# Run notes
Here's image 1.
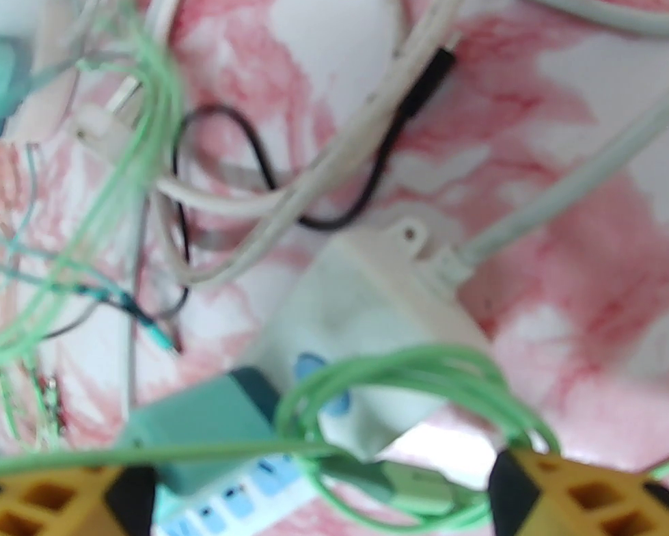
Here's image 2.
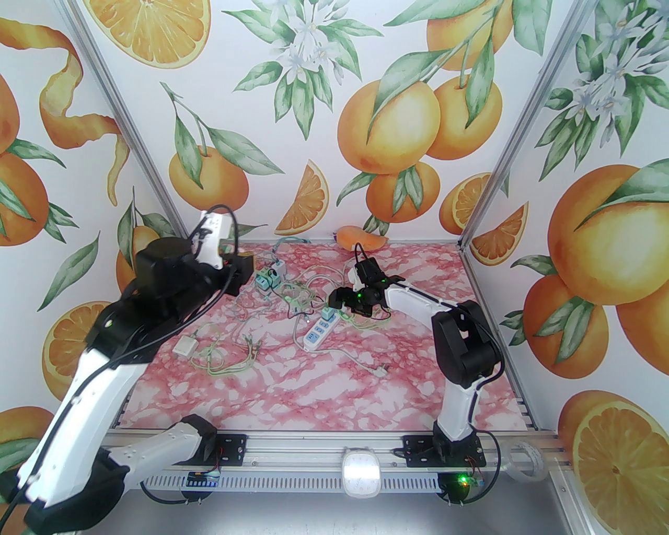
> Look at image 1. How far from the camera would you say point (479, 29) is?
Roughly 11.2 cm from the viewpoint.
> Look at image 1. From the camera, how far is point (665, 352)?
I'd estimate 10.0 cm.
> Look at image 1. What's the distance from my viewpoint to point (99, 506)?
Around 6.5 cm.
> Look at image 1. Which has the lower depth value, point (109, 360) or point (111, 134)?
The nearer one is point (111, 134).
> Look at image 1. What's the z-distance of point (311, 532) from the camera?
Roughly 17.8 cm from the viewpoint.
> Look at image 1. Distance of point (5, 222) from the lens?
29.9 cm or so.
